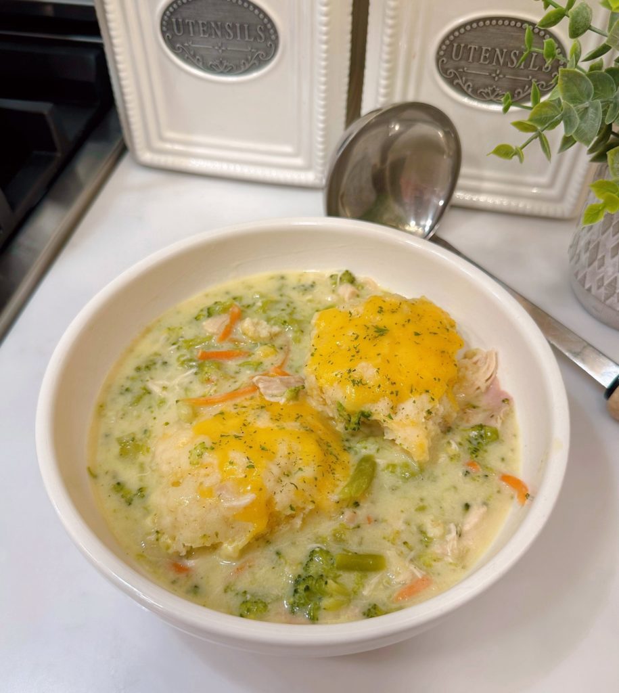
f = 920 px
how far is it the broccoli floret at pixel (318,586) to the shredded carrot at pixel (222,396)
In inches, please. Roughly is fine. Don't use digits. Four inches
Looking at this photo, what's the depth of the green bean at pixel (359,478) (inches)? Roughly is fine. Don't use digits. Fourteen inches
What's the 3D distance the spoon bowl at pixel (396,168) to the green bean at pixel (359,478) (inches)? Roughly is fine. Don't use digits. Seven inches
I'm wondering whether the broccoli floret at pixel (318,586) is less wide than 2.4 inches. Yes or no? Yes
Determine the physical width of the spoon bowl at pixel (396,168). In inches, please. Roughly is fine. Don't use digits. Three inches
Looking at this photo, what's the depth of the shredded carrot at pixel (222,396) (inches)? Roughly is fine. Don't use digits. Fifteen inches
